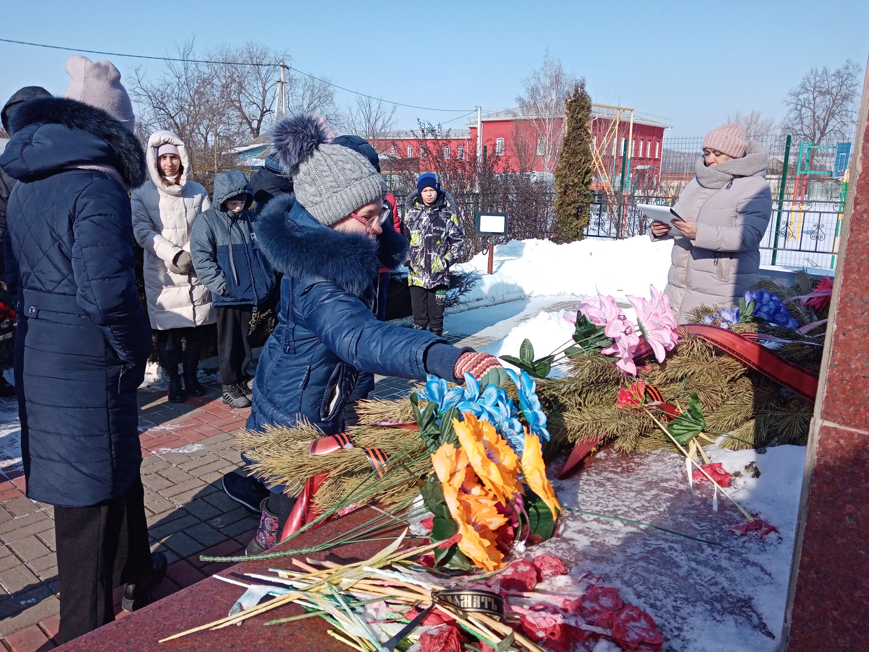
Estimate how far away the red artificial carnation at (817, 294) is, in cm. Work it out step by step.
Edge pixels: (828, 277), (802, 304)
Real size ≈ 13.8 cm
Size in the image = sqrt((828 - 802)^2 + (304 - 277)^2) = 37 px
Focal length ≈ 640 px
Depth = focal length * real size / size in the image = 640 * 13.8 / 37 = 238.7 cm
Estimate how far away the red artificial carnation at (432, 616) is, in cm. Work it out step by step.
Edge pixels: (404, 617), (451, 618)
Real size ≈ 8.3 cm
Size in the image = sqrt((451 - 404)^2 + (618 - 617)^2) = 47 px
Depth = focal length * real size / size in the image = 640 * 8.3 / 47 = 113.0 cm
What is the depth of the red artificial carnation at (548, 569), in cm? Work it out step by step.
Edge pixels: (537, 581), (567, 573)
Real size ≈ 6.2 cm
Size in the image = sqrt((567 - 537)^2 + (581 - 573)^2) = 31 px
Depth = focal length * real size / size in the image = 640 * 6.2 / 31 = 128.0 cm
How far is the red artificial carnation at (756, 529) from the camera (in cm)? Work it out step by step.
Edge pixels: (730, 526), (778, 531)
Real size ≈ 11.1 cm
Size in the image = sqrt((778 - 730)^2 + (531 - 526)^2) = 48 px
Depth = focal length * real size / size in the image = 640 * 11.1 / 48 = 148.0 cm
